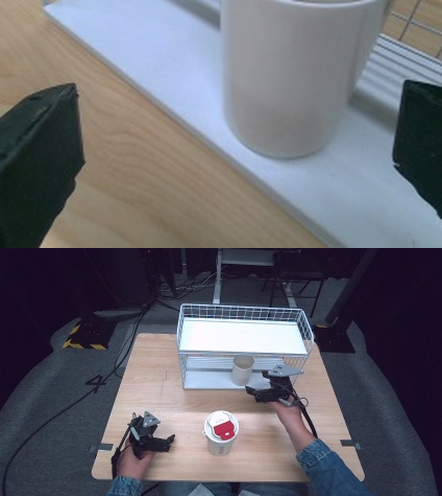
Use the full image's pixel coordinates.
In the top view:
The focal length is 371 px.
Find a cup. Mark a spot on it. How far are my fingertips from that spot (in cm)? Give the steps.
Where the fingertips would meet: at (235, 92), depth ~ 11.2 cm
Cup: at (303, 27), depth ~ 12.9 cm
Ahead = object depth - fingertip depth = 12.9 - 11.2 = 1.7 cm
Right of the fingertips ~ 2.5 cm
Down from the fingertips ~ -2.1 cm
Straight-line distance = sqrt(ahead**2 + right**2 + down**2) = sqrt(1.7**2 + 2.5**2 + (-2.1)**2) = 3.7 cm
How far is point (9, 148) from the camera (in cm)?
6.2
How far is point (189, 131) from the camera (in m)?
0.224
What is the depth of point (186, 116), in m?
0.219
